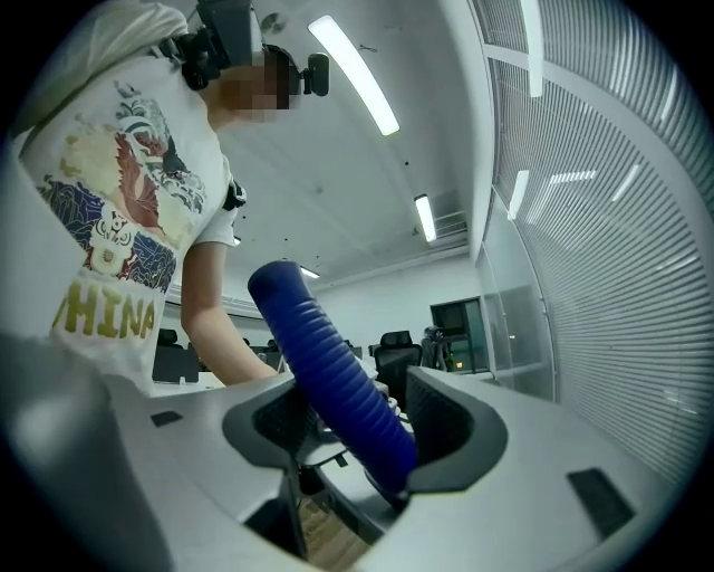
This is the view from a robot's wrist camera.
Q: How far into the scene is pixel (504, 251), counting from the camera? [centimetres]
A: 165.6 centimetres
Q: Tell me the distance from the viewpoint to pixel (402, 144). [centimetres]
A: 216.4 centimetres
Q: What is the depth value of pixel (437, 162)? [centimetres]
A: 244.0 centimetres
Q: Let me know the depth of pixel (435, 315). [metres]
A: 4.093 metres
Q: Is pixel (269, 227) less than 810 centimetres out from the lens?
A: Yes
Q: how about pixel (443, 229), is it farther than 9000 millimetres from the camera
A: No
